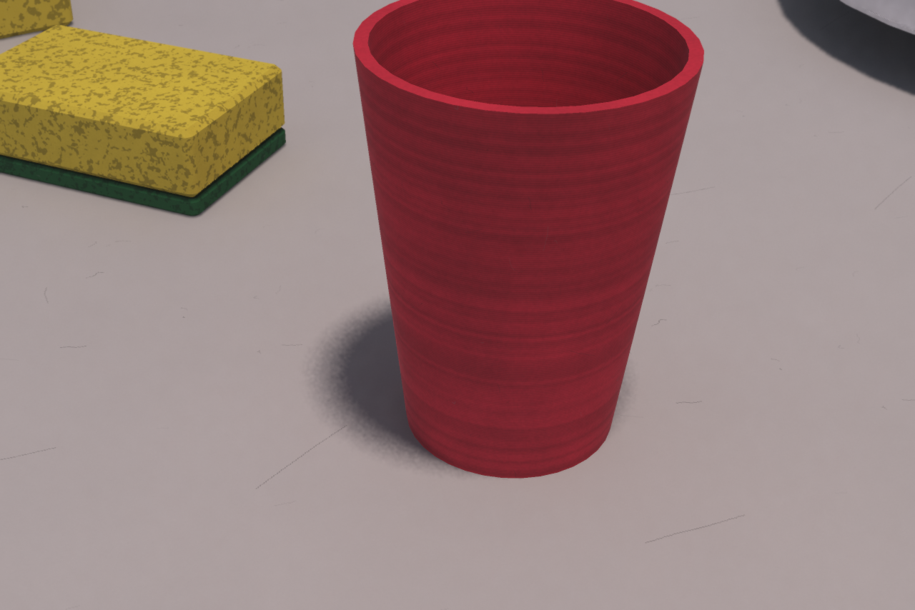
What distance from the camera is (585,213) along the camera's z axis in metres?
0.248

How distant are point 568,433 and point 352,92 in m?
0.223

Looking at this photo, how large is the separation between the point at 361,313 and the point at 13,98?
0.449 ft

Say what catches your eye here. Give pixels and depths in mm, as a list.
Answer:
- sponge (136, 117): 384 mm

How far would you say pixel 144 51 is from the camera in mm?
428

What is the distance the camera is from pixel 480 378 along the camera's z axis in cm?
27.5

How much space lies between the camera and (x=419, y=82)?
289 mm

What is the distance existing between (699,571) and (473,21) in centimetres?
13.0

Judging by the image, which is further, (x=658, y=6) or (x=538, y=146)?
(x=658, y=6)

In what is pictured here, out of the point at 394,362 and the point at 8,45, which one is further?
the point at 8,45

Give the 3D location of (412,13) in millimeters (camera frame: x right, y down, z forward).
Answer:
(-10, -64, 281)

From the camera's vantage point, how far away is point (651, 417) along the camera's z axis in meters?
0.313

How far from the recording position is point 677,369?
1.082 ft

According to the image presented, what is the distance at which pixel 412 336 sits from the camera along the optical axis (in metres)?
0.281

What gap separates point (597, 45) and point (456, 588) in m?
0.123

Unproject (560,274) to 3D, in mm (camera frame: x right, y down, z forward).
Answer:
(20, -6, 257)

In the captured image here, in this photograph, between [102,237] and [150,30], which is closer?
[102,237]

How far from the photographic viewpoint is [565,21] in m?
0.291
